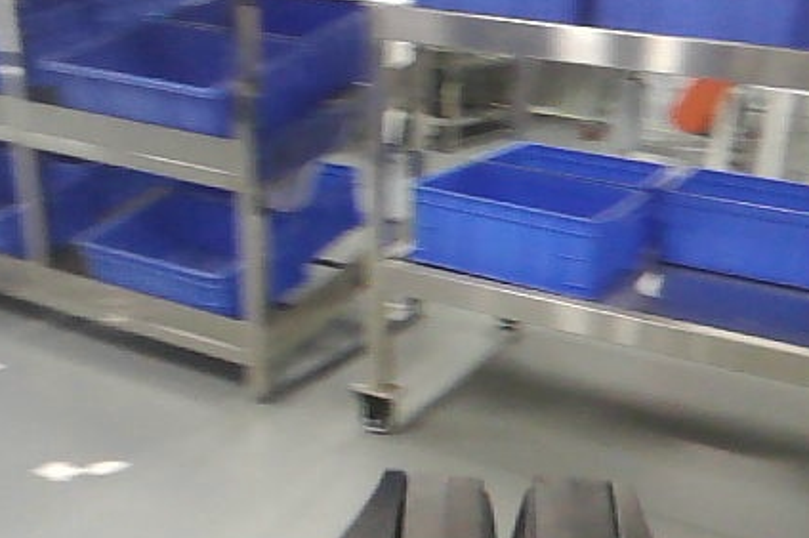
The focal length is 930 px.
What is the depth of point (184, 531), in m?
1.626
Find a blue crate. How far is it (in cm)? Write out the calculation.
Location: (561, 233)
Opposite edges: (417, 208), (641, 249)
Size in the image = sqrt((641 - 417)^2 + (249 - 208)^2) = 228 px
Physical size: about 49.1 cm
Distance = focal length * physical size / size in the image = 930 * 49.1 / 228 = 200.3 cm
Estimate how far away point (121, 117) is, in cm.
212.9
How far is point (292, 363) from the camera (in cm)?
221.4
